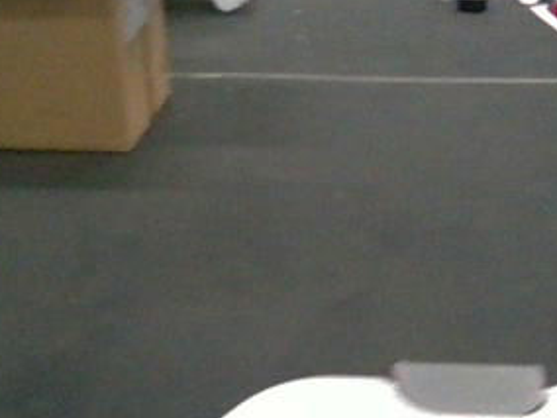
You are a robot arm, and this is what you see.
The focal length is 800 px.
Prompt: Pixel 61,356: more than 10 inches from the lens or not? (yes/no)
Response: Yes.

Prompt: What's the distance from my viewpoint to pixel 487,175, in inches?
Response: 38.8 inches.

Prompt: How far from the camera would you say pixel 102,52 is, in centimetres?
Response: 98.9 centimetres.

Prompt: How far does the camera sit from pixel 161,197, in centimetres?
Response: 92.7 centimetres.

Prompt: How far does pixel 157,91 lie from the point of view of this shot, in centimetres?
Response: 119.7 centimetres.

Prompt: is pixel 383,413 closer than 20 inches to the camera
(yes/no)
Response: Yes.

